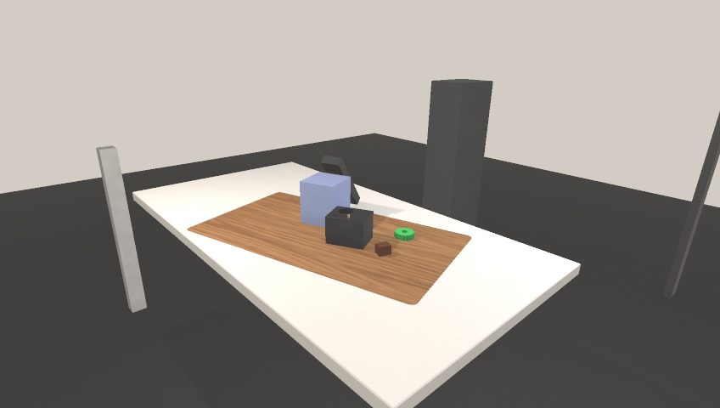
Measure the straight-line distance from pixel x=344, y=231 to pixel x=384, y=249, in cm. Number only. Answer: 10.7
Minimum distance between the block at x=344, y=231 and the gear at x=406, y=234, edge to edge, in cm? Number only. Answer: 5.5
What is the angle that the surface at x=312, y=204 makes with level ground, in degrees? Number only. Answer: 90
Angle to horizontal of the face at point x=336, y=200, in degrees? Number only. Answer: 90
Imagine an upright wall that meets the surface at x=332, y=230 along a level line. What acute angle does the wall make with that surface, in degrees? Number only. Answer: 0
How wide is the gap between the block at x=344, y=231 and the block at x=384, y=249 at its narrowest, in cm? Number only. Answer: 3.0
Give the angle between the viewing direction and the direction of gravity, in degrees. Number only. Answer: 70
